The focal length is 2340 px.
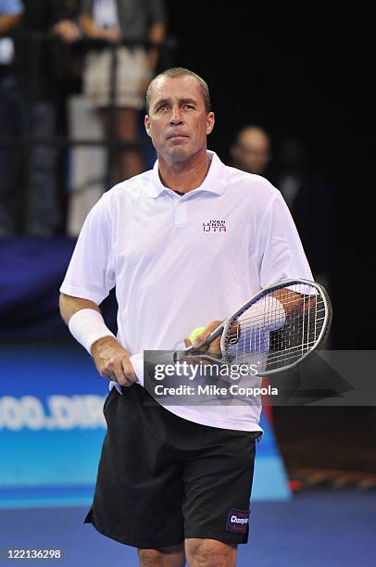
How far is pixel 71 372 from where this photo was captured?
13.7 m

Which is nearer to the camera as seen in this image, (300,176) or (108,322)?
(108,322)

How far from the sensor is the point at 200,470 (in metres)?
7.76

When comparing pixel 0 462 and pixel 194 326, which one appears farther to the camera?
pixel 0 462

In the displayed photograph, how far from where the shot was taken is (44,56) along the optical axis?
13.9m

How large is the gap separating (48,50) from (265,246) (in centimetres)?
637

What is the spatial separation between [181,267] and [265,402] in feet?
20.8

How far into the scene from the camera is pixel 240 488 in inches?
304

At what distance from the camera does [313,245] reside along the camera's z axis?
16469 millimetres

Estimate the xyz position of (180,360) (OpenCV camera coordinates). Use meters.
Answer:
(-0.03, 0.25, 7.58)

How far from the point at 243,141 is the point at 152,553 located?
26.2 feet

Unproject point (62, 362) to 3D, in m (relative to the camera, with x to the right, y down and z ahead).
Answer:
(-0.74, 0.46, 13.73)

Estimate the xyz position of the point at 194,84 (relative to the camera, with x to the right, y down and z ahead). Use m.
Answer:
(0.02, -0.67, 7.91)

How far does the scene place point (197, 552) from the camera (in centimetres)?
761

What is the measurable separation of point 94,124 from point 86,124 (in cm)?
5

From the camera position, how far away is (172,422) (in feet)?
25.7

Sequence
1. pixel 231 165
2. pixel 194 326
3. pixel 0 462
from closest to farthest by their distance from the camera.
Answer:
pixel 194 326, pixel 0 462, pixel 231 165

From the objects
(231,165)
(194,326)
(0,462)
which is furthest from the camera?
(231,165)

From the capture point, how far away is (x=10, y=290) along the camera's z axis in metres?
13.7

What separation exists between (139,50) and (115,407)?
6.26 metres

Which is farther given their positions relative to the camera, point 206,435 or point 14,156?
point 14,156

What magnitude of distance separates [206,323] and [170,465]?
520 mm

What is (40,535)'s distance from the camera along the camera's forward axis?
1194cm
